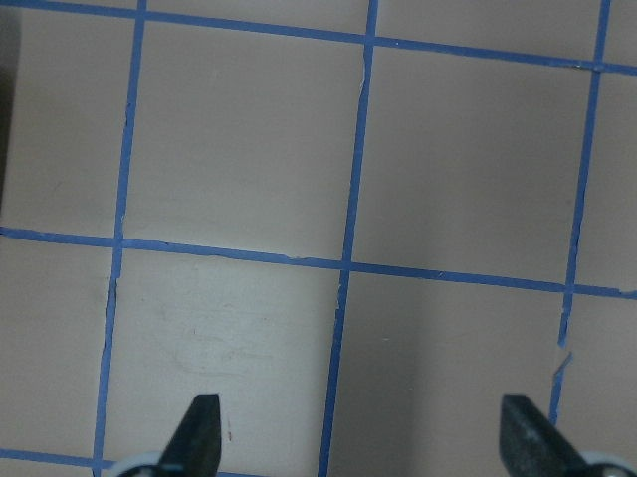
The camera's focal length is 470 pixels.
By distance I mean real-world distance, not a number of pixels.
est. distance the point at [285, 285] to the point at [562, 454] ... 39.6 cm.
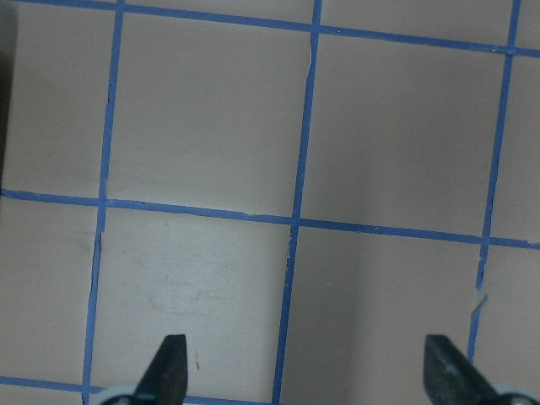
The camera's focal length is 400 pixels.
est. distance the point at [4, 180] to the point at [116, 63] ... 19.7 cm.
